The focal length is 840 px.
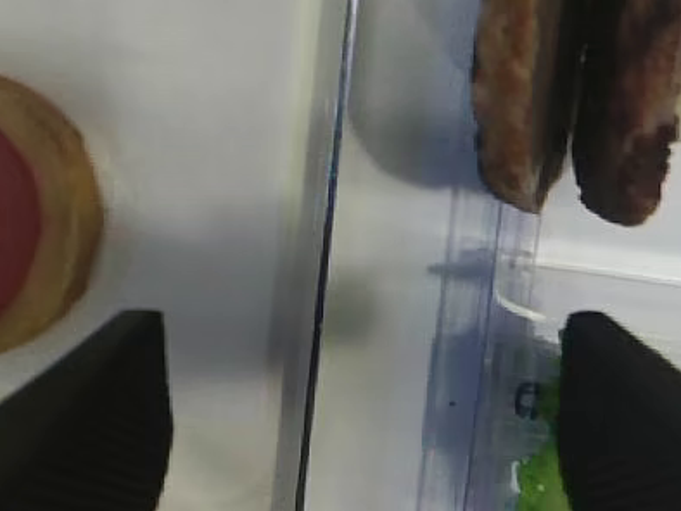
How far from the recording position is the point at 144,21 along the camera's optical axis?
0.28m

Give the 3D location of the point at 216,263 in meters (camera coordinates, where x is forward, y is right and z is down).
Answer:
(0.290, -0.042, 0.002)

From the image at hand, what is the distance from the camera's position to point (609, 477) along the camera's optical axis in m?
0.10

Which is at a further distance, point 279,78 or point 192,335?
point 192,335

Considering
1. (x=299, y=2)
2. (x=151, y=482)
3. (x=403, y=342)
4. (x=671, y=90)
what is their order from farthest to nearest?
(x=403, y=342) > (x=299, y=2) > (x=671, y=90) > (x=151, y=482)

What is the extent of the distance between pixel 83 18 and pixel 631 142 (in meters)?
0.19

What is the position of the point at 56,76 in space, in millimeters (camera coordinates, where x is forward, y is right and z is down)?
(284, -95, -60)

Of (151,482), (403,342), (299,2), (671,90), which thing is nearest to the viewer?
(151,482)

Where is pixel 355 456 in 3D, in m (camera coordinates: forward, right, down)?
(0.300, 0.005, 0.069)

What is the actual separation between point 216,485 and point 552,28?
20.5 centimetres

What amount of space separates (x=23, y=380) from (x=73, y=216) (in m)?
0.07

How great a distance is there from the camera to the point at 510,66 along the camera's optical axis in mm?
171

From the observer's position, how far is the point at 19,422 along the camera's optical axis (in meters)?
0.09

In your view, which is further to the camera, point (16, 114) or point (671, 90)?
point (16, 114)

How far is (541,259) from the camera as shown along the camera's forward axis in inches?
10.76

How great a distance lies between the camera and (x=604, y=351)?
0.10 metres

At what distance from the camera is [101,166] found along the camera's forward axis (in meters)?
0.29

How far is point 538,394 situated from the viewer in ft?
0.93

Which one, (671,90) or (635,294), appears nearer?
(671,90)

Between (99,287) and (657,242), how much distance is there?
0.19m

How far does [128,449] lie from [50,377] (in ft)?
0.05

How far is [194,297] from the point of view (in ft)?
0.96

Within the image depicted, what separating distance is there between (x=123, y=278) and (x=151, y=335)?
19.2 cm
